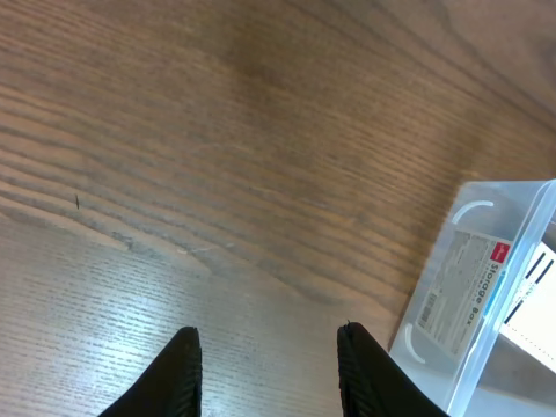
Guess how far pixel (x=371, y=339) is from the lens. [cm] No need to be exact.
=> 8cm
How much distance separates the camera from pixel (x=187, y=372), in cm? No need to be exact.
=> 8cm
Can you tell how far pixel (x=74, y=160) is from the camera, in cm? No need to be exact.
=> 25cm
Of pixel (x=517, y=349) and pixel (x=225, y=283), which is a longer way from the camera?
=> Pixel (x=517, y=349)
